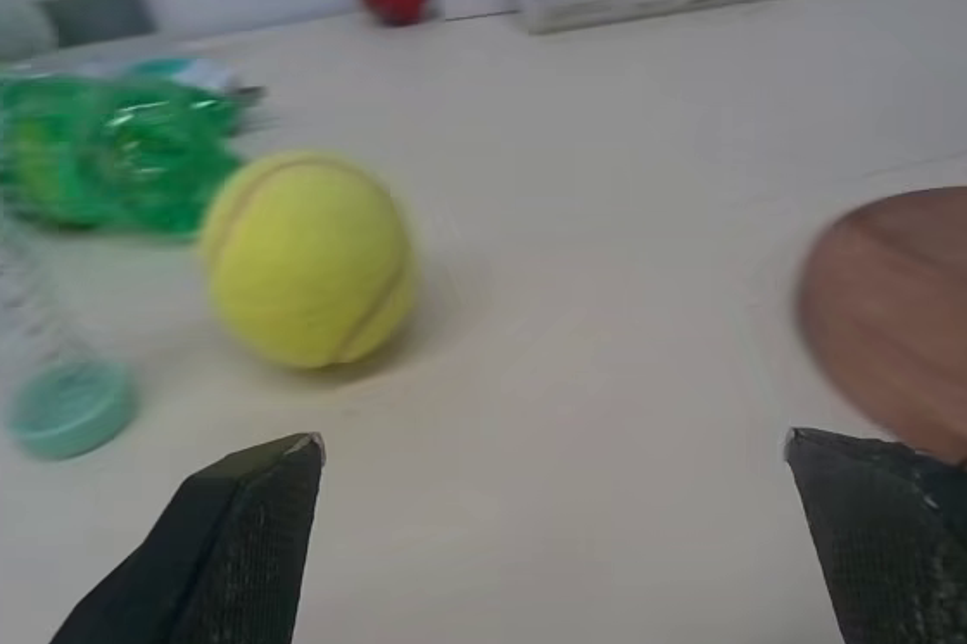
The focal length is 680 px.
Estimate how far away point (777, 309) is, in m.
0.220
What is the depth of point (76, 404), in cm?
19.9
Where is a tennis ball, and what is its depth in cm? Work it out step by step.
Location: (308, 258)
Edge pixels: (283, 154), (333, 364)
Size in the image = √((333 − 283)² + (364 − 154)²) = 216 px
Real size ≈ 6.1 cm
Depth = focal length × real size ÷ size in the image = 680 × 6.1 ÷ 216 = 19.2 cm
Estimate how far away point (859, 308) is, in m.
0.198
